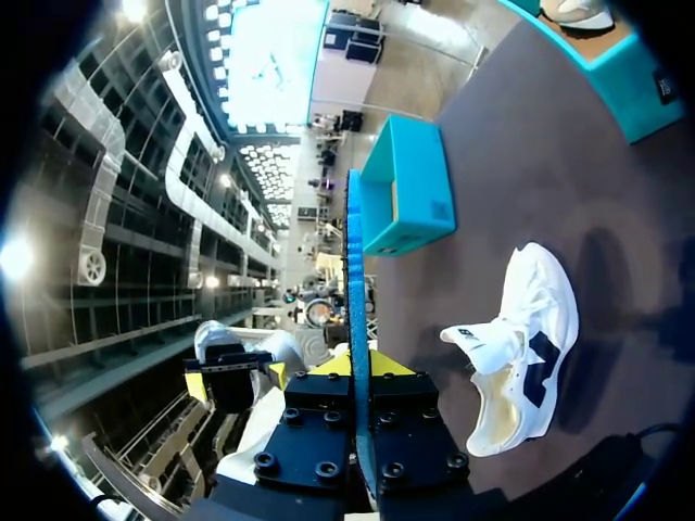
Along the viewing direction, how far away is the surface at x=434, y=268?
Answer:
0.56 meters
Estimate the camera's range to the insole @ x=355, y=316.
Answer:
0.07 meters
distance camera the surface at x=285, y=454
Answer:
0.05 meters
